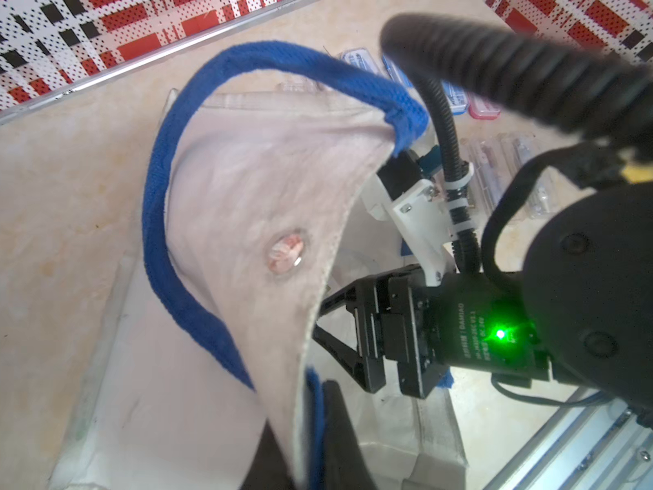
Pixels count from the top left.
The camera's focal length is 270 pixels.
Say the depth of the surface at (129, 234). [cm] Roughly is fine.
approx. 35 centimeters
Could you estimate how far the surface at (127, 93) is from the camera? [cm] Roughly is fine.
approx. 41 centimeters
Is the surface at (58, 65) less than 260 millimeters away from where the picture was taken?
no
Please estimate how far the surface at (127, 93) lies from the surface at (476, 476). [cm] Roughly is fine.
approx. 68 centimeters
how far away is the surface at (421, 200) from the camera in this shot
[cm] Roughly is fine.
approx. 19 centimeters
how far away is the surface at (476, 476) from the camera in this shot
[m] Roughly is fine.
approx. 0.33 meters
